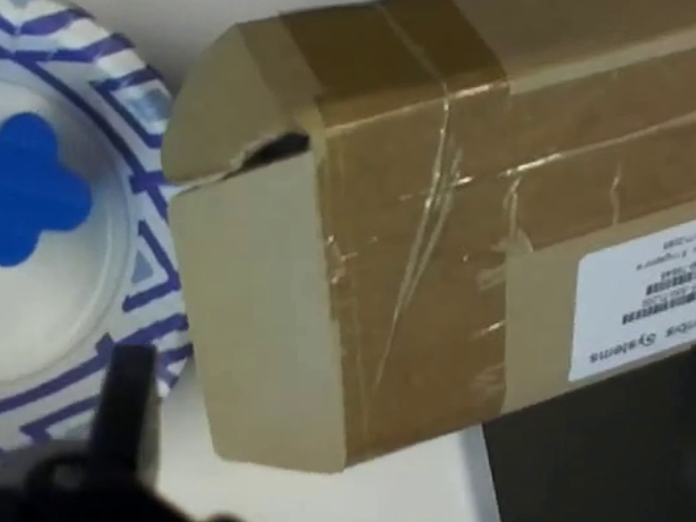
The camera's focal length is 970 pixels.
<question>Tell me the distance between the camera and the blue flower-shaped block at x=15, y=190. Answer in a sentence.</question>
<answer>The camera sees the blue flower-shaped block at x=15, y=190 at a depth of 268 mm.</answer>
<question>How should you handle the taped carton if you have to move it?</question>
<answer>Grip it gently by its solid sides and avoid pulling on the gap at its end flap.</answer>
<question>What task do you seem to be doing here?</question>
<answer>I may be picking up or placing the blue piece on the plate, though one photo can't confirm it.</answer>
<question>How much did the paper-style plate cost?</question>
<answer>I can't tell what the plate cost from this photo.</answer>
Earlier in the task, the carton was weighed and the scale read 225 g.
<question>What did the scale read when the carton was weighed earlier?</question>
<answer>The scale read 225 g.</answer>
